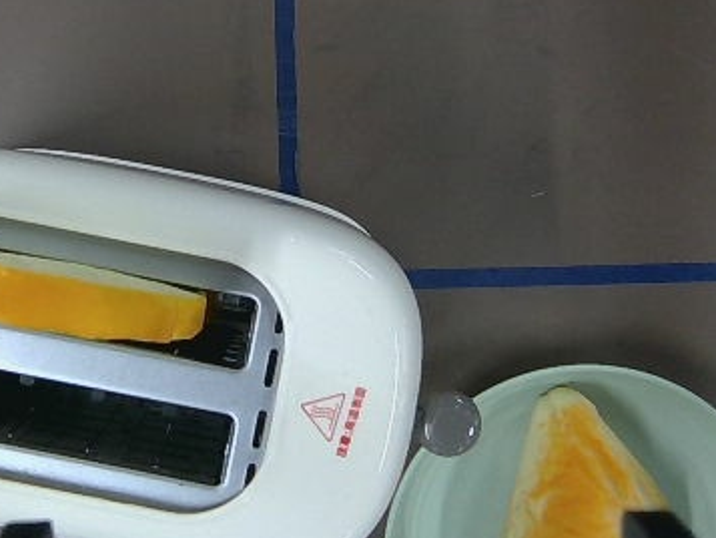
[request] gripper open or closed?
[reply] Open, jaws wide apart
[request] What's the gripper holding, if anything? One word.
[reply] Nothing
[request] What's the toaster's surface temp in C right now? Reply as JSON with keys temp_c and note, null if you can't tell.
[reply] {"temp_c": null, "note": "can't tell temperature from a photo"}
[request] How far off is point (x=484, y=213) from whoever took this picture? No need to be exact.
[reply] about 49 cm
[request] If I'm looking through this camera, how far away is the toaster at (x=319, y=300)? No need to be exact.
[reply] about 32 cm
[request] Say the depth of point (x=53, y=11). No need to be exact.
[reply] about 45 cm
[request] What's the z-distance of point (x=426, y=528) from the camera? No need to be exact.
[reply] about 50 cm
